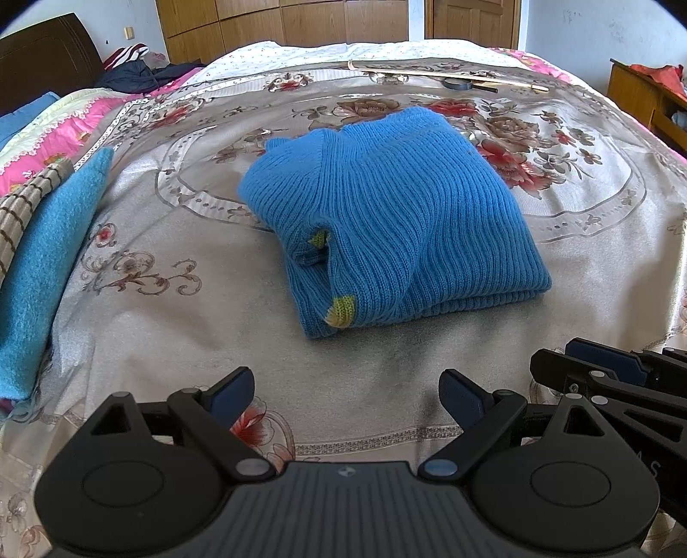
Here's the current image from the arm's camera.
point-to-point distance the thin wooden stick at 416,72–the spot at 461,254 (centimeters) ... 60.6
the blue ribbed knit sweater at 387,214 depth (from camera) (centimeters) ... 17.8
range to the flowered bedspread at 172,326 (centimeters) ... 18.2
